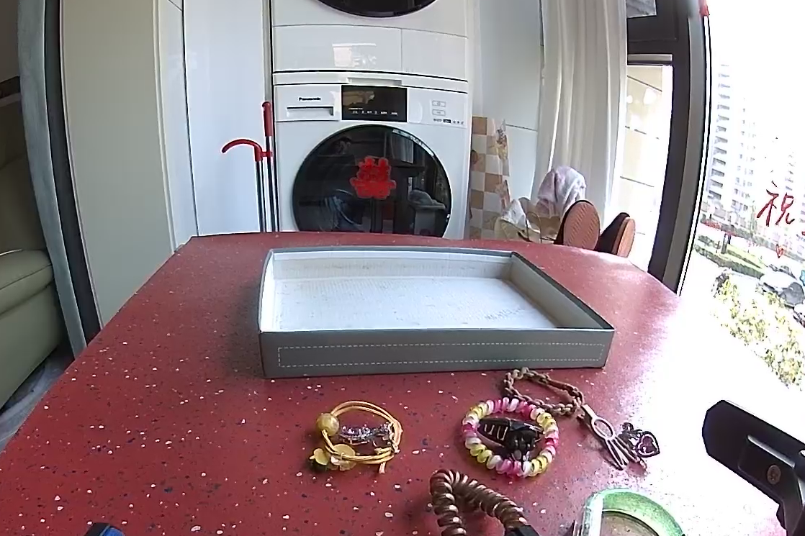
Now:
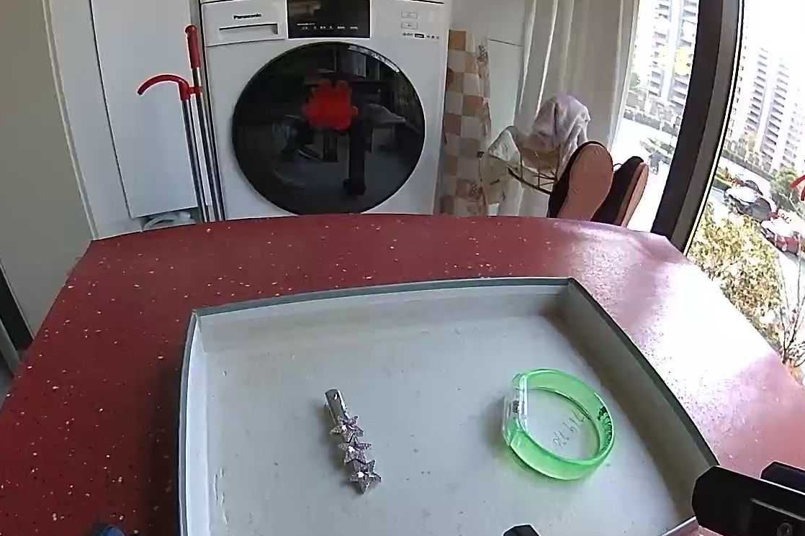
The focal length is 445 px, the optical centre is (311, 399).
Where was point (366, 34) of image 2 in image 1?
[404, 119]
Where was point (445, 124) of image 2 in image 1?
[470, 199]
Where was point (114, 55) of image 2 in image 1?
[201, 121]
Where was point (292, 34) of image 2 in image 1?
[345, 116]
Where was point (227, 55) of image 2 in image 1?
[292, 130]
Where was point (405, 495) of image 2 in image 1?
[387, 326]
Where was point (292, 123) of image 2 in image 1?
[342, 197]
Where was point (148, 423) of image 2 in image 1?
[237, 303]
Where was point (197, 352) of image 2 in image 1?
[272, 269]
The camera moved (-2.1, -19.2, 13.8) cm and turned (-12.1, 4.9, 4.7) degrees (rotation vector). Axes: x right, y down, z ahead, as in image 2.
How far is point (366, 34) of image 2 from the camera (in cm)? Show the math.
Match in image 1: (404, 119)
Lens distortion: too large to triangulate
Depth by eye ≈ 78.3 cm
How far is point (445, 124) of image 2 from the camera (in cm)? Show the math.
Match in image 1: (470, 199)
Lens distortion: too large to triangulate
Depth by eye ≈ 103.3 cm
